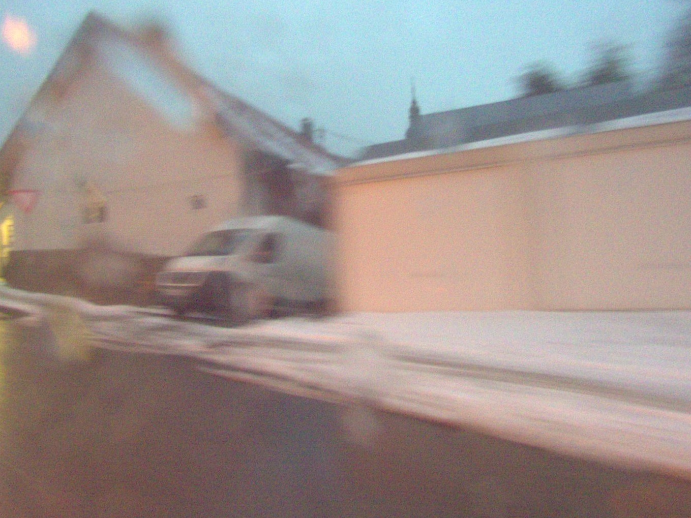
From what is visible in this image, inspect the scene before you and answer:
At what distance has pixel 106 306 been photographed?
35.7 feet

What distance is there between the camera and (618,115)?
7.37m

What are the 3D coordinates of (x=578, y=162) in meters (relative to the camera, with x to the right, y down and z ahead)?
(3.15, -1.29, 7.38)

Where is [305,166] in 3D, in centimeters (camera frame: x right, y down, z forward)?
(-127, -280, 1571)

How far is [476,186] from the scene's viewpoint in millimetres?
7844

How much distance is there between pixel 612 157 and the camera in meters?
7.29

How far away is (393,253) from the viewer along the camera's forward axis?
26.9 feet

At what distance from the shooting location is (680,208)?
709 centimetres

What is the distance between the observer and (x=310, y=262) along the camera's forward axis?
39.6 feet

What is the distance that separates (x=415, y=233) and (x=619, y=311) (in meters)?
2.85

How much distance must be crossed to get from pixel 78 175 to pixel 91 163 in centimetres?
75

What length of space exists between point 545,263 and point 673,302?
5.03 feet

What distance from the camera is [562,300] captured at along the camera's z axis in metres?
7.52

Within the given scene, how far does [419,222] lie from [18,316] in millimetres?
8312

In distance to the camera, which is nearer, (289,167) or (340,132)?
(340,132)

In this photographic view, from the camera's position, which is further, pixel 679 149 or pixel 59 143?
pixel 59 143

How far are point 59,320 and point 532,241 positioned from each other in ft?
27.4

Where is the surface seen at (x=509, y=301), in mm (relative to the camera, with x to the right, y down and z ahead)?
(2317, 588, 7691)

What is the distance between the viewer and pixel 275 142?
1693 centimetres

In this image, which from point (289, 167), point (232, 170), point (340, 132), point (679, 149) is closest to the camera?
point (679, 149)

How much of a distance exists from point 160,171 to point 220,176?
2.26m

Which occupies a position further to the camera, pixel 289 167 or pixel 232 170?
pixel 289 167

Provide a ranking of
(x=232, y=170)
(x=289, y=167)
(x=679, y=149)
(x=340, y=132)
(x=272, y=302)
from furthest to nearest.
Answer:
(x=289, y=167) → (x=232, y=170) → (x=272, y=302) → (x=340, y=132) → (x=679, y=149)
